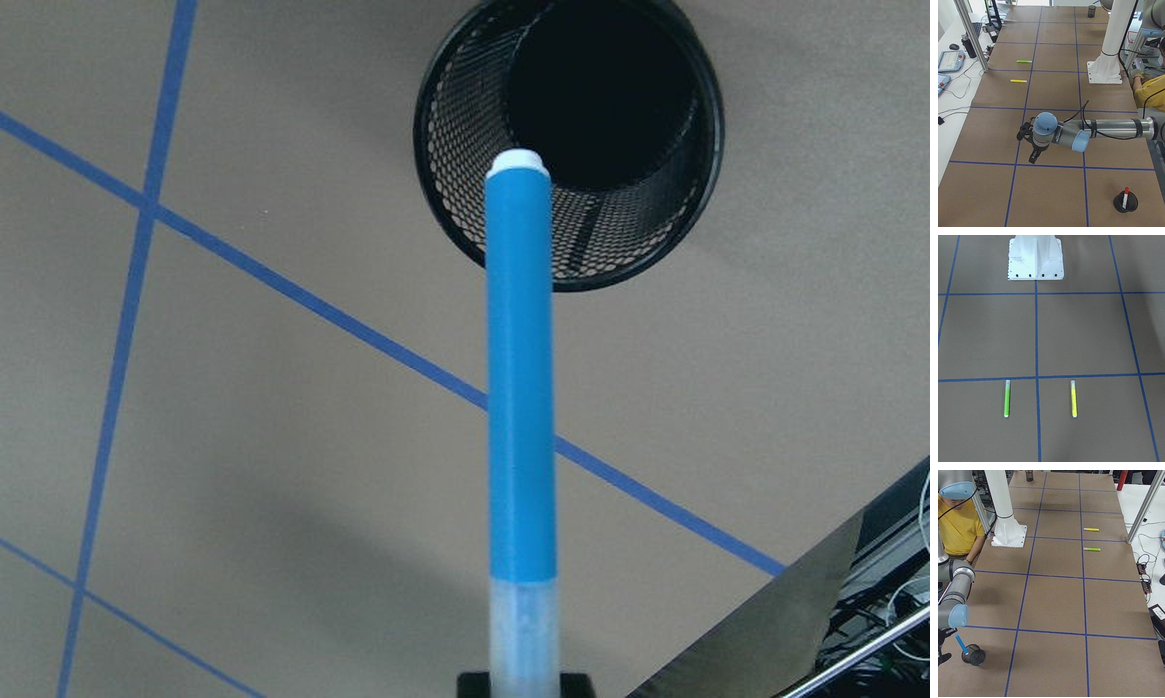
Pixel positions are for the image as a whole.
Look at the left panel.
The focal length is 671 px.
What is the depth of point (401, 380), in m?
0.385
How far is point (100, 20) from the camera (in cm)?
33.1
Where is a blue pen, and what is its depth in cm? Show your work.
Location: (520, 393)
Edge pixels: (489, 425), (553, 423)
Size in pixels = √((553 − 489)² + (425 − 423)²) = 64 px
Physical size ≈ 1.4 cm
Distance from the camera = focal length × physical size ÷ size in pixels = 671 × 1.4 ÷ 64 = 14.7 cm
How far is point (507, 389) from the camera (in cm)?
14.3
